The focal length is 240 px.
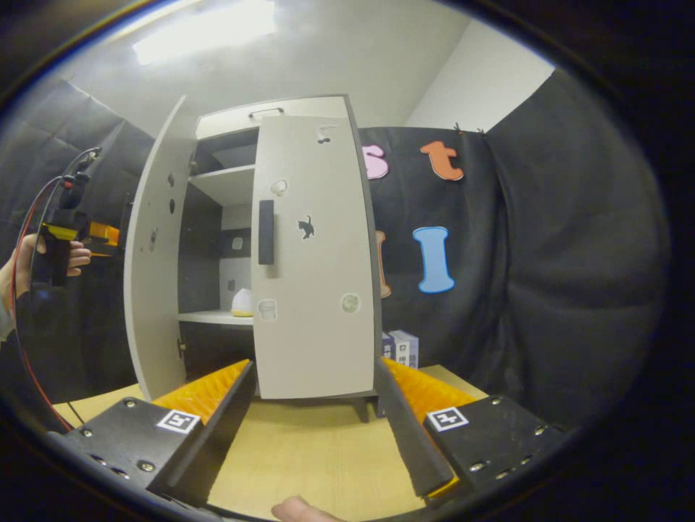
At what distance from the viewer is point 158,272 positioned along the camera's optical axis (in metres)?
0.429

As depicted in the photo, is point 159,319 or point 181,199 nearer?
point 159,319

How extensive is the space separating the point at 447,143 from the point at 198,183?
1.195 metres

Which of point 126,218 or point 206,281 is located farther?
point 126,218

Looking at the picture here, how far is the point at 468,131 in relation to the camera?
1.015 m

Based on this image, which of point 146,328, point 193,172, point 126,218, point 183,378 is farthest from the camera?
point 126,218

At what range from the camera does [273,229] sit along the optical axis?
42.9cm

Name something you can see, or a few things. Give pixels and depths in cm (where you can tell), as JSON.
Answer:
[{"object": "pale shoe cabinet", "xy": [226, 116], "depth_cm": 60.3}, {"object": "wooden table", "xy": [313, 449]}, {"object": "black handle", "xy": [265, 232], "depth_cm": 42.2}]

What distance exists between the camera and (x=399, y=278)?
99.8 centimetres

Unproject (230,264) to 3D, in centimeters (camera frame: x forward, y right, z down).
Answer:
(82.0, -45.1, 1.6)

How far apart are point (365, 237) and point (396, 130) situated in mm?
972

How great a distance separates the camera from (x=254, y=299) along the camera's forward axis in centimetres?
41.2

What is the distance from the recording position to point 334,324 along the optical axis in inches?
18.10

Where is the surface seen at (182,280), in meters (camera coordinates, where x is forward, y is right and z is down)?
(0.551, -0.476, 0.064)

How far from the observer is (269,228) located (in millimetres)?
425

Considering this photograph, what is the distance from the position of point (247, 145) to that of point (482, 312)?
1.294 m

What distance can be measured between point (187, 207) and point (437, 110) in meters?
1.968

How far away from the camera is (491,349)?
0.979 metres
